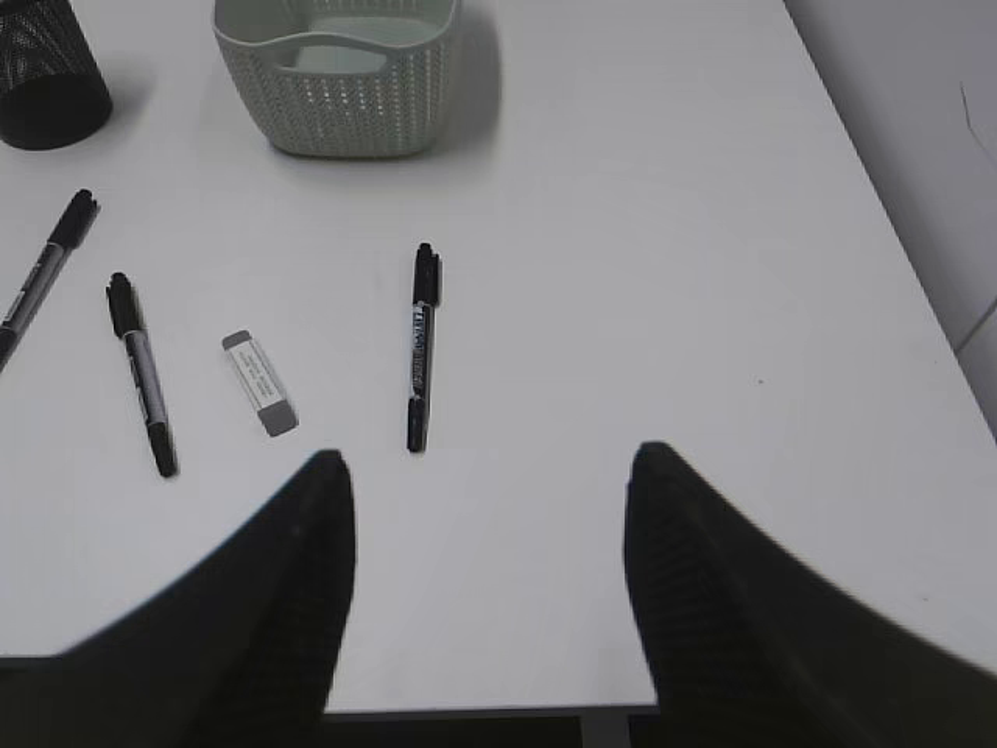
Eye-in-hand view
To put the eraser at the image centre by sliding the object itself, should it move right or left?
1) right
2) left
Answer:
1) right
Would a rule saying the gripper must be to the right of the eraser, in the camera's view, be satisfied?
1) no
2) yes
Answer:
2) yes
